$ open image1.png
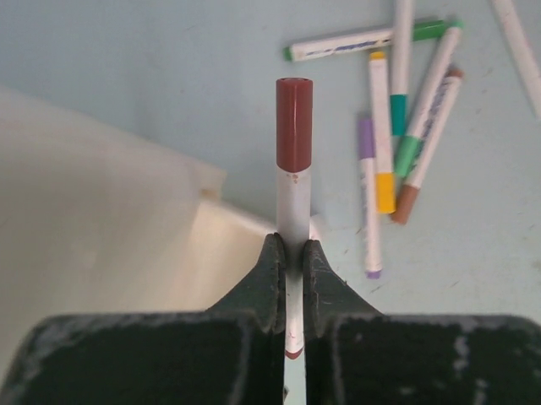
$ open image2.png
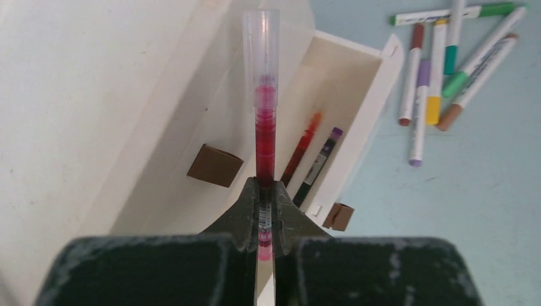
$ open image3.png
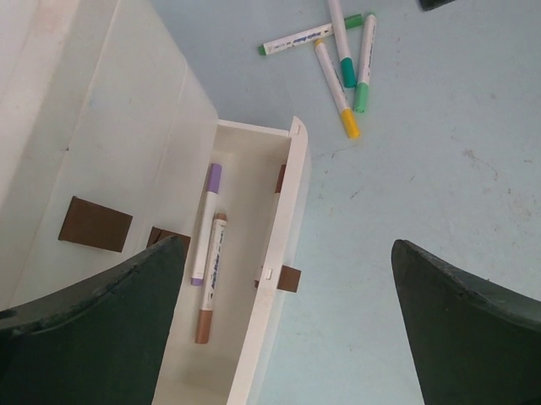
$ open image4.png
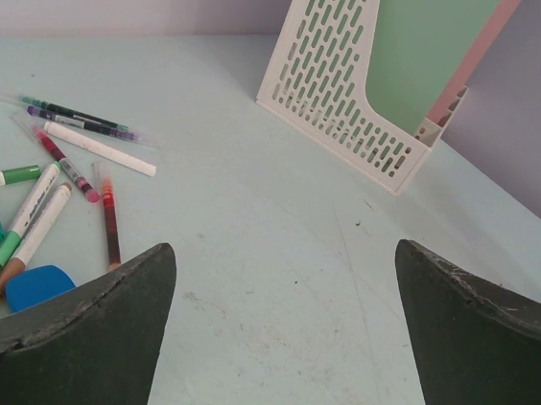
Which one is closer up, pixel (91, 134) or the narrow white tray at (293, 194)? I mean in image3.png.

Pixel (91, 134)

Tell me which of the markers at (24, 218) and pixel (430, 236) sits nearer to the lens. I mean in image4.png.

The markers at (24, 218)

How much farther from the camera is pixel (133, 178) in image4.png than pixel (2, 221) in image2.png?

28.0cm

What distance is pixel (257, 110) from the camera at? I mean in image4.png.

61.7cm

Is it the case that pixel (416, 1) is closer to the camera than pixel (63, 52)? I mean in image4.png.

Yes

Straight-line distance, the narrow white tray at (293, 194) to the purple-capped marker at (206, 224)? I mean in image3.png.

10.7cm

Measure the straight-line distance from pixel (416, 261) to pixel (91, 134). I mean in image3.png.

14.8cm

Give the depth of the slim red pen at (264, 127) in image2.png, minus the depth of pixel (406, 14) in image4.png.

-34.1cm

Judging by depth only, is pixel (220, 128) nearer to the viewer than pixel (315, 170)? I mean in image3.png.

Yes

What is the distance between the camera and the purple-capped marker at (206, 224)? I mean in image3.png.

36.1cm

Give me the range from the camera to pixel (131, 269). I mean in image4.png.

11.3cm

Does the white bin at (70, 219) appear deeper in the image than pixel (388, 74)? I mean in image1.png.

Yes

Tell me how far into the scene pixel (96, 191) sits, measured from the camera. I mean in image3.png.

17.8cm

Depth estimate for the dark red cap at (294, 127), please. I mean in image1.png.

11.9cm

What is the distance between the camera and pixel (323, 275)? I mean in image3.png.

35.0cm

